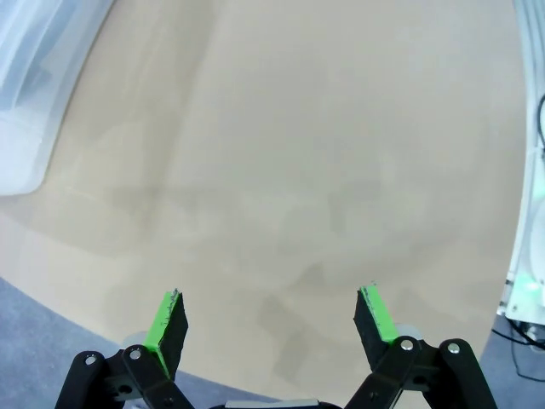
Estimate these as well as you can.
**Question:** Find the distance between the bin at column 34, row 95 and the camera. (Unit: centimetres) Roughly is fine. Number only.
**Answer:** 16

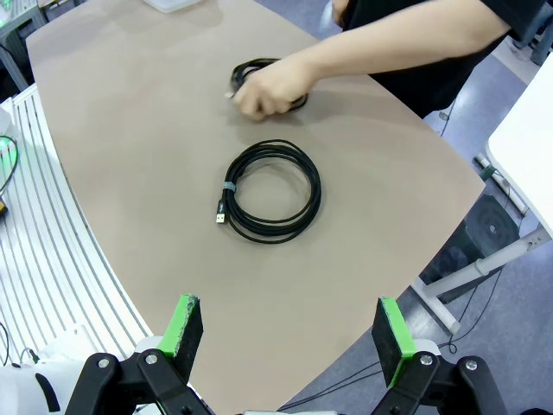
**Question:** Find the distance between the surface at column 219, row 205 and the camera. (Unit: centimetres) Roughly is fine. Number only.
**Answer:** 44

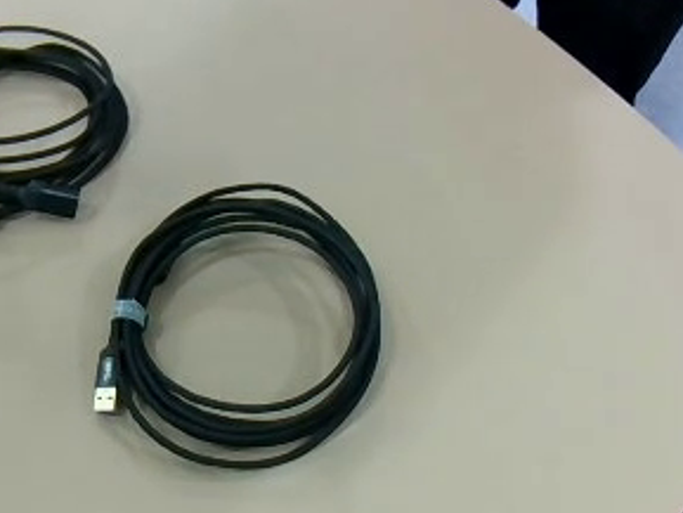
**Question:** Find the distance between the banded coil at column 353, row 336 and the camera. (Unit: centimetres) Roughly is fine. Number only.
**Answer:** 45

